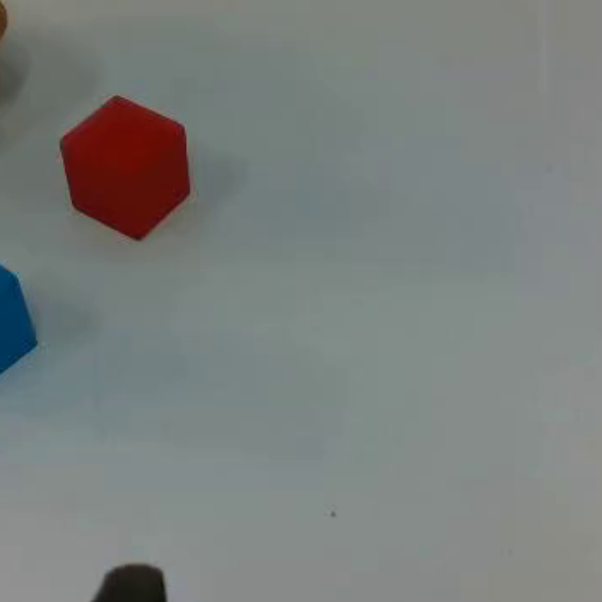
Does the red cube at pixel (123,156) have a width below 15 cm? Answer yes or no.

Yes.

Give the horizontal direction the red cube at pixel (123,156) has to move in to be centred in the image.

Right.

